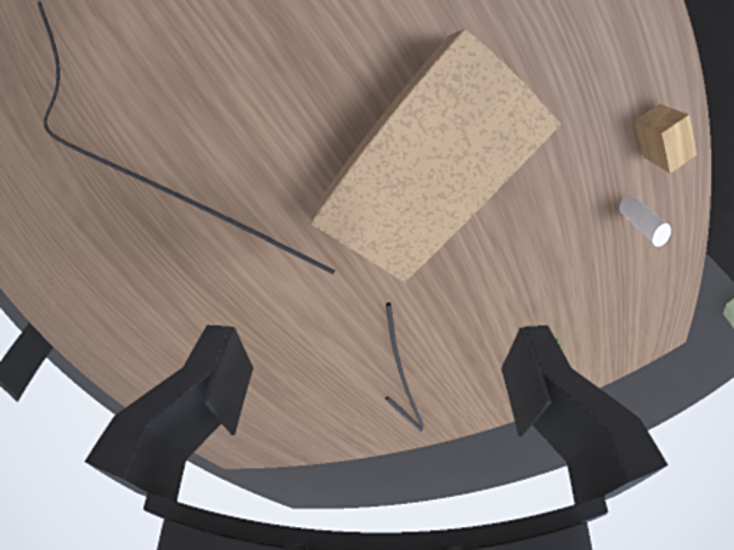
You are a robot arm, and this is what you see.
1. i need the depth for the block near (x=665, y=138)
Roughly is fine.
About 17 cm.
2. How far is the cylinder near (x=645, y=219) from me, looking through this camera? Roughly is fine.
About 21 cm.
3. What's the range from the camera to pixel (x=379, y=337)? Roughly is fine.
About 37 cm.
4. The box near (x=435, y=156) or pixel (x=175, y=268), which one's closer?
The box near (x=435, y=156).
5. Camera-wise, pixel (x=400, y=378) or pixel (x=217, y=238), which is closer?
Pixel (x=217, y=238).
6. Checking: how far is pixel (x=336, y=348) from my camera right now? Roughly is fine.
About 39 cm.
7. Report the point-to-point distance between the cylinder near (x=645, y=219) and the box near (x=435, y=156). Roughly is fine.
About 21 cm.
